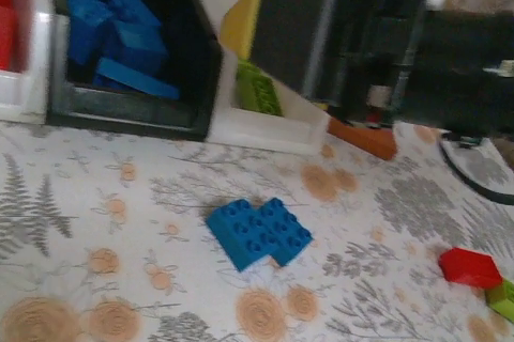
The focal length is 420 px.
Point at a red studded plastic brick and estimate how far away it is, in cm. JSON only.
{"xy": [467, 267], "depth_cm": 41.7}
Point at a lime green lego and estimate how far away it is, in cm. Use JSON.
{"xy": [508, 299], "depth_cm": 42.1}
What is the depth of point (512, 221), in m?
0.583
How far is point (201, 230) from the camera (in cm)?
31.3
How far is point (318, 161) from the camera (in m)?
0.434
